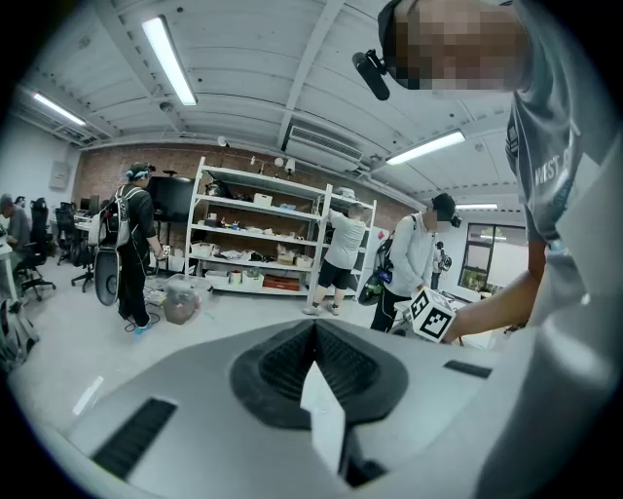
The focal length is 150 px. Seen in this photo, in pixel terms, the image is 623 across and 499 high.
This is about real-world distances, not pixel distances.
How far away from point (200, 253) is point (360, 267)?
2.53 metres

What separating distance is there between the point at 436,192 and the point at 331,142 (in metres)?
2.80

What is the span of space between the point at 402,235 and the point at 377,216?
2.47m

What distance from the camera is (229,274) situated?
192.1 centimetres

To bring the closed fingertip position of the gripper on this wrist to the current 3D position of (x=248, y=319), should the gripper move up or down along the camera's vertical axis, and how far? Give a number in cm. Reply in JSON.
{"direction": "down", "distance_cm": 78.7}

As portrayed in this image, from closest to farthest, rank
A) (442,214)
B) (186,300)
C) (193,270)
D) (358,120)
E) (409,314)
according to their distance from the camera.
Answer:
(409,314), (442,214), (186,300), (358,120), (193,270)

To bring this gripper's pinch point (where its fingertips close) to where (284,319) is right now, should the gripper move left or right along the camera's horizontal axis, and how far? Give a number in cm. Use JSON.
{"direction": "left", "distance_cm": 36.4}

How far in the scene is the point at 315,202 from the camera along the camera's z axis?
245.3 centimetres

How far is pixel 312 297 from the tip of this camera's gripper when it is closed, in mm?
2206

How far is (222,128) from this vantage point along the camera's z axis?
1.86 meters

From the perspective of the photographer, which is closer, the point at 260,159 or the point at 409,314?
the point at 409,314

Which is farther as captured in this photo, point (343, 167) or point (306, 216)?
point (343, 167)

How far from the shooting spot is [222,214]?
2148 mm

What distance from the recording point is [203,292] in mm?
1551

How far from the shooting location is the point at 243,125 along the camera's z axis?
1831 millimetres

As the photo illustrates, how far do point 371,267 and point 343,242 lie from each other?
46.88 inches

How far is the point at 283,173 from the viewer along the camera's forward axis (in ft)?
7.89

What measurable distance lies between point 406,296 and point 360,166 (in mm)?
2360

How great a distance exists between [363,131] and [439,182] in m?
2.12

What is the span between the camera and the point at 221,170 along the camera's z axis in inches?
62.58

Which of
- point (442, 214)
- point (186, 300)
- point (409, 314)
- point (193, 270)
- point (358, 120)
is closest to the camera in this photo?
point (409, 314)

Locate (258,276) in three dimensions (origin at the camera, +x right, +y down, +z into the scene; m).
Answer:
(-0.799, 0.410, 2.069)

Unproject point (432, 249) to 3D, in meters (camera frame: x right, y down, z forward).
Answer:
(0.954, 0.004, 0.981)

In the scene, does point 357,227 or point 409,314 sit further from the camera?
point 357,227

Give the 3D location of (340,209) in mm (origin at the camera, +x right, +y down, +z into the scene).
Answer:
(522, -752, 2720)

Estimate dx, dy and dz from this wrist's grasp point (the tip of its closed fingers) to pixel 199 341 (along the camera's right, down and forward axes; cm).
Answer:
(-105.5, 80.6, 90.8)

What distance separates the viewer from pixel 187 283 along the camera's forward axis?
61.20 inches
